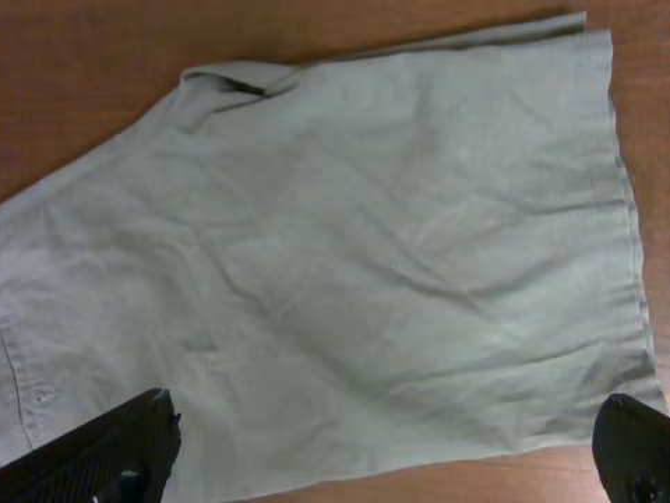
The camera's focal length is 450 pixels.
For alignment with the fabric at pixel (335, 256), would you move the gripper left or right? left
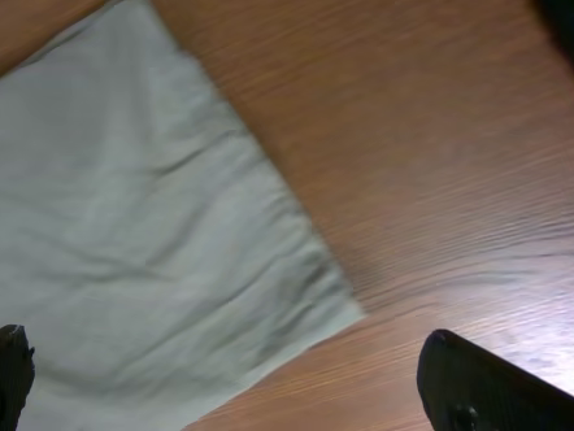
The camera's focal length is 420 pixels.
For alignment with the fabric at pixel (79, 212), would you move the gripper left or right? left
